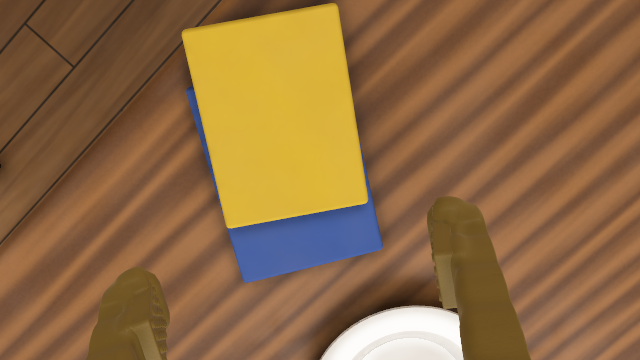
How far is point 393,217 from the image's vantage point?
0.307 m

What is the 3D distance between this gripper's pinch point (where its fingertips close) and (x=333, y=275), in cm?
14.8

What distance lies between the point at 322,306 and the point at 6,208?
3.441 feet

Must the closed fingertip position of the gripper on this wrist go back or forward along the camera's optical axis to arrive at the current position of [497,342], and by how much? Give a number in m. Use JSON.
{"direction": "back", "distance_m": 0.080}

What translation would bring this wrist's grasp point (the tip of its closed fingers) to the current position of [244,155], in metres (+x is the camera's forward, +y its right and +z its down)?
(0.106, -0.037, -0.045)

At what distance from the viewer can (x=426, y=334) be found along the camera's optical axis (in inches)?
12.38

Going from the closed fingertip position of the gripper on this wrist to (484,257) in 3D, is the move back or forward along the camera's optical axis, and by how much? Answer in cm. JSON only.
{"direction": "back", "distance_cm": 4.4}

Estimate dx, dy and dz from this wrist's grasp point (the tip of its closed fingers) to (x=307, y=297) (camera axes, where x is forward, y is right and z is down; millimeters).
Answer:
(146, 0, 50)

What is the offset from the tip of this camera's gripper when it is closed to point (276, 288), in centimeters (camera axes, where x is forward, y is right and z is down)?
(14.3, -2.1, 4.3)

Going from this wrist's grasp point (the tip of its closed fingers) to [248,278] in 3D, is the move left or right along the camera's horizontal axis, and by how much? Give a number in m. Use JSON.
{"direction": "left", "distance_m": 0.038}

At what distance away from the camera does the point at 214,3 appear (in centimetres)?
100.1

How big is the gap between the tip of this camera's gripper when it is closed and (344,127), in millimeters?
124

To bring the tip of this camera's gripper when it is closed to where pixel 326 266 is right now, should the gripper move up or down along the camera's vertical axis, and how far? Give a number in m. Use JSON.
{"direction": "down", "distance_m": 0.028}

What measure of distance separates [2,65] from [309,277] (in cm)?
102.0

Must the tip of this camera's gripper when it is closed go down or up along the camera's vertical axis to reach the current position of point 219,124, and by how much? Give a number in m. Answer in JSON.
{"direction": "up", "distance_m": 0.063}

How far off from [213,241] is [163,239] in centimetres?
3.2

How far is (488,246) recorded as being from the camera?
13.0 centimetres

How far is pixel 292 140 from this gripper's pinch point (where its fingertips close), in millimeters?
118

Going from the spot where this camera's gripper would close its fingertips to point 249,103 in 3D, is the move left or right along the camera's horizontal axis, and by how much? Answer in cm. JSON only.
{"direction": "left", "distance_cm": 3.3}

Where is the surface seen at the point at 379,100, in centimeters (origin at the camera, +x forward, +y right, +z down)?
(29.0, 3.7, -5.0)
